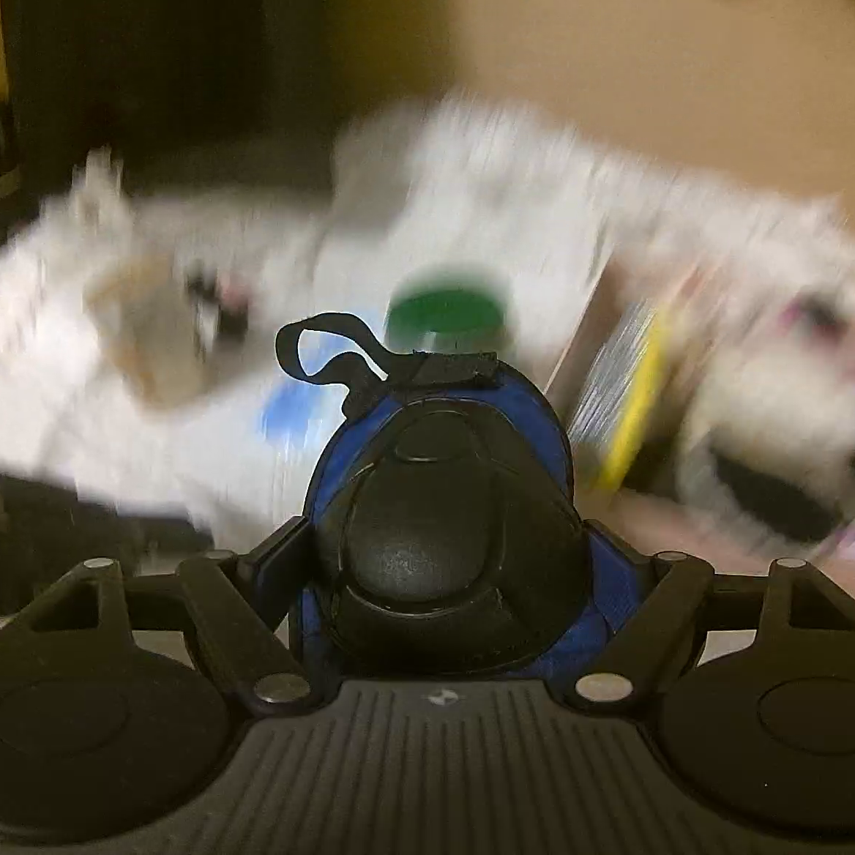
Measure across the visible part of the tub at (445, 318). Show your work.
True span: about 6.3 cm
Edge pixels: (387, 316), (505, 322)
Span in pixels = sqrt((505 - 387)^2 + (322 - 316)^2) = 118 px
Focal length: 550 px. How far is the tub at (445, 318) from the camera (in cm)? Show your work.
Depth = focal length * true span / span in pixels = 550 * 6.3 / 118 = 29.4 cm
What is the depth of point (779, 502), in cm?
16.2
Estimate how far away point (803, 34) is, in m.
0.264
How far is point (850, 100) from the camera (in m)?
0.273
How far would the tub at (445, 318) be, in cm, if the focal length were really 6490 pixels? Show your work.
Depth = focal length * true span / span in pixels = 6490 * 6.3 / 118 = 346.5 cm
